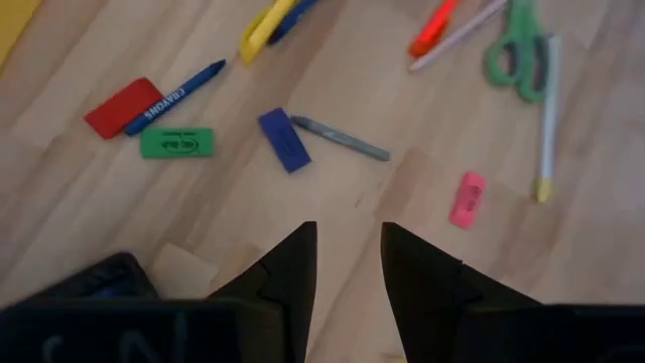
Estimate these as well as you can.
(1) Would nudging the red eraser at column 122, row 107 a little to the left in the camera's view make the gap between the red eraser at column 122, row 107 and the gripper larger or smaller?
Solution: larger
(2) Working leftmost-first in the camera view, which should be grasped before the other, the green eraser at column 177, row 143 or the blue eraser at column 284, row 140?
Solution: the green eraser
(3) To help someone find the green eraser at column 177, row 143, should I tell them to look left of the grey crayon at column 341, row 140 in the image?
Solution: yes
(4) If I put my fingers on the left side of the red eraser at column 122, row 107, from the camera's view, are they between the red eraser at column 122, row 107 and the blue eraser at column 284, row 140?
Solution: no
